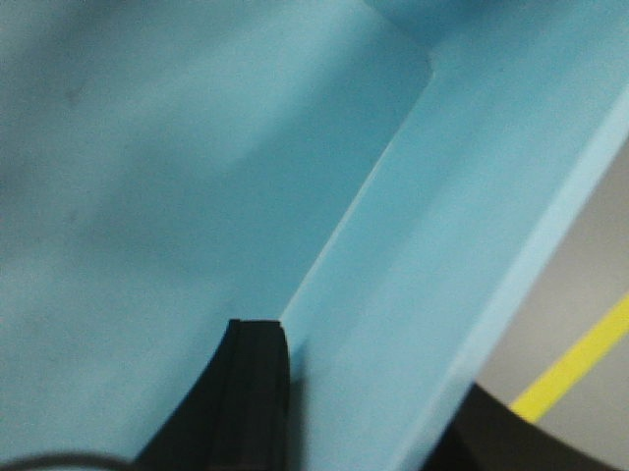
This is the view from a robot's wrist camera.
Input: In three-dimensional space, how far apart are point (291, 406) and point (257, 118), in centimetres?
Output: Just about 10 centimetres.
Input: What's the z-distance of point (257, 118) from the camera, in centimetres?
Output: I'd estimate 17 centimetres.
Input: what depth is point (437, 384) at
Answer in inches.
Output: 3 inches or so.
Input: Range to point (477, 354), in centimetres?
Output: Somewhere near 7 centimetres.
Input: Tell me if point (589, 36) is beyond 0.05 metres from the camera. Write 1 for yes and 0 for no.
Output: 1
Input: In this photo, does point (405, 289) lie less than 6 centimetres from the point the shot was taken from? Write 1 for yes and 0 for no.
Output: 0
